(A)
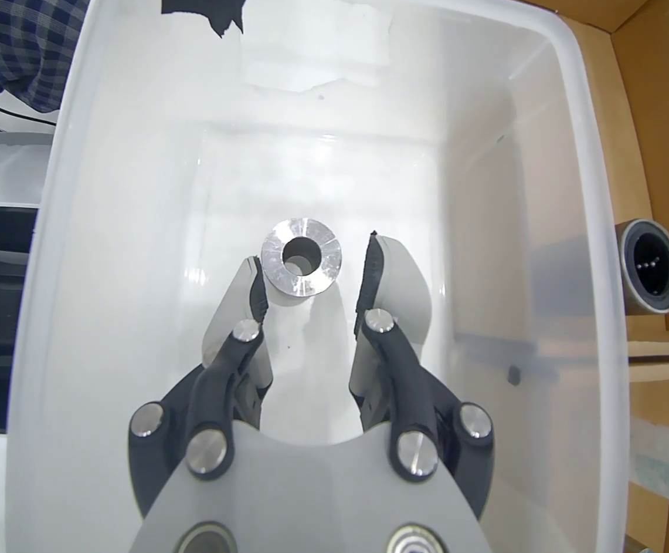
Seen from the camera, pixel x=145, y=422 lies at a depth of 6.7 cm.
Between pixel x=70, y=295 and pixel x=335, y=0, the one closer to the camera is pixel x=70, y=295.
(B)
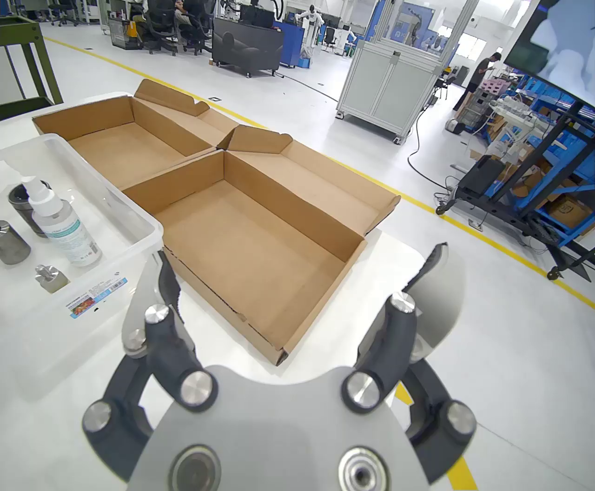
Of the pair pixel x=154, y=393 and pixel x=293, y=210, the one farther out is pixel x=293, y=210.
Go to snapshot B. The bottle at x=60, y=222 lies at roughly 24.6 cm from the camera.
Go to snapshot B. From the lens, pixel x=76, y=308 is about 21.4 cm away.
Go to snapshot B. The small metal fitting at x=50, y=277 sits 24.7 cm from the camera.
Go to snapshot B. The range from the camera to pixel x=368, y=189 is 53.8 cm.
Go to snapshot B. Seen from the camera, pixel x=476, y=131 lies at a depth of 362.4 cm.
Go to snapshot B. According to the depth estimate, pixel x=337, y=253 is 39.5 cm from the camera.
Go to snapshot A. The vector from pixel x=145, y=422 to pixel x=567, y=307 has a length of 14.9 cm.
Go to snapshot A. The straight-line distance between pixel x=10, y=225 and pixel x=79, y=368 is 49.5 cm.
